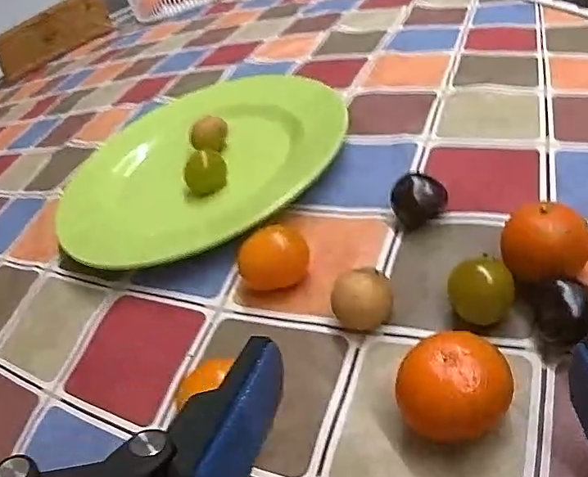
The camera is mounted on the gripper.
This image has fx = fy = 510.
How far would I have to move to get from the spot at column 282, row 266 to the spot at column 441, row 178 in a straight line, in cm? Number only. 11.1
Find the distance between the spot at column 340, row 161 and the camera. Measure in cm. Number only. 32.0
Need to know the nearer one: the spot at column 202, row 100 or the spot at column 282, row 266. spot at column 282, row 266
